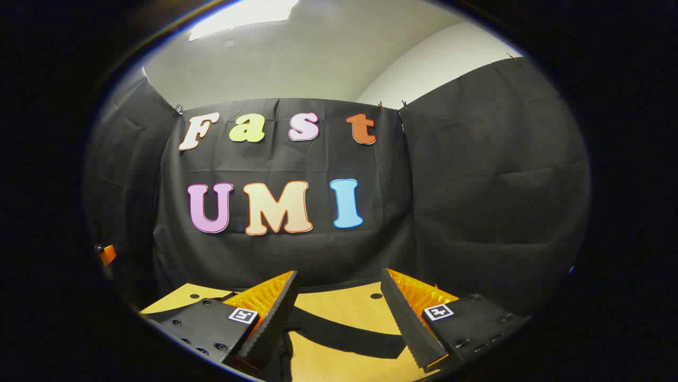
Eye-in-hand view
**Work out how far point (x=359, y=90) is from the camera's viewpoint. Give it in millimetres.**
1329 millimetres

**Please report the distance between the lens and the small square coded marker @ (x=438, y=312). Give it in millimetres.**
59 millimetres

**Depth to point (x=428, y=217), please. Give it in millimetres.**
879 millimetres

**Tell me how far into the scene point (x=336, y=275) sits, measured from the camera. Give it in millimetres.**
881 millimetres

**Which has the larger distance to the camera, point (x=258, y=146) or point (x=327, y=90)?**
Point (x=327, y=90)

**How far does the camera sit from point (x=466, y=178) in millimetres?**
635 millimetres

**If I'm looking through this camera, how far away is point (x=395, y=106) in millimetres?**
1069 millimetres

